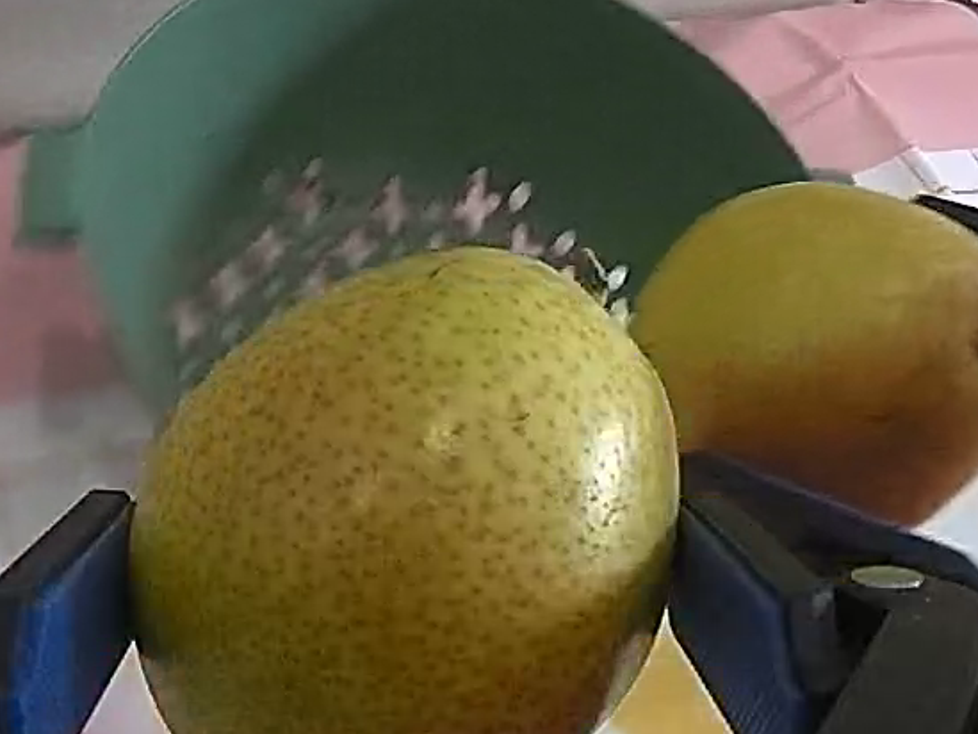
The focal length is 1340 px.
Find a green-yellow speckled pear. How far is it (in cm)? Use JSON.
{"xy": [405, 521], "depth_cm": 11.8}
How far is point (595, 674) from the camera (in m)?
0.123
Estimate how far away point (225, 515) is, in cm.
12.4
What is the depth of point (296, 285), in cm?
40.4
